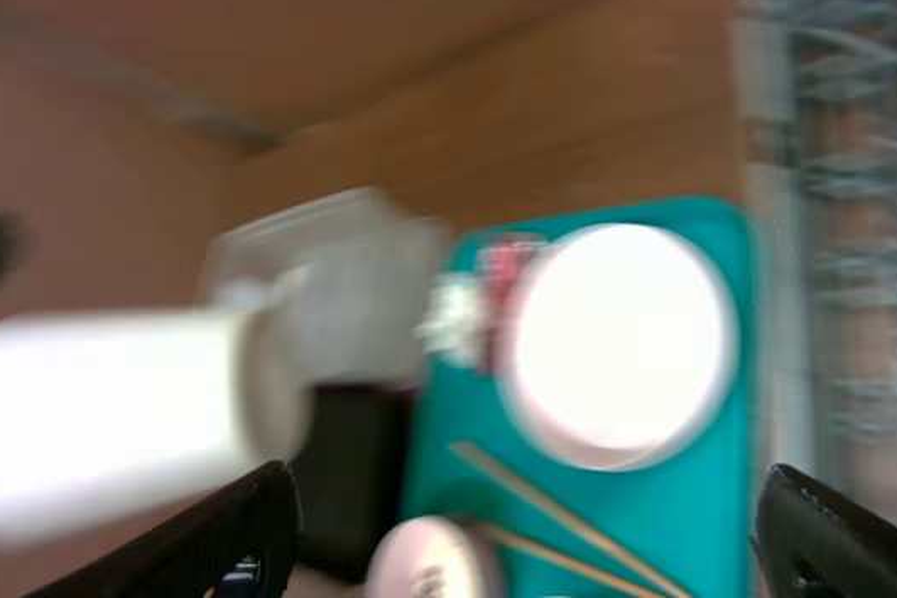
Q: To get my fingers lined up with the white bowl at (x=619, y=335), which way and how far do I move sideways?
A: Right by 0.070m
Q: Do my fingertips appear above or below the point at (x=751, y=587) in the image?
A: Above
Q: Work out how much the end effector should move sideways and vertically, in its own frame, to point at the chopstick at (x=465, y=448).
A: Left by 0.057m, down by 0.265m
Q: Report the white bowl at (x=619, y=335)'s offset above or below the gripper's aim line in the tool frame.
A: Down by 0.135m
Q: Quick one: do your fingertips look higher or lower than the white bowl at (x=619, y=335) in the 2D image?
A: Lower
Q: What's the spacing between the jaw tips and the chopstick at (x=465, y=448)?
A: 0.421m
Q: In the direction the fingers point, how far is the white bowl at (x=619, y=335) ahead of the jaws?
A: 0.300m
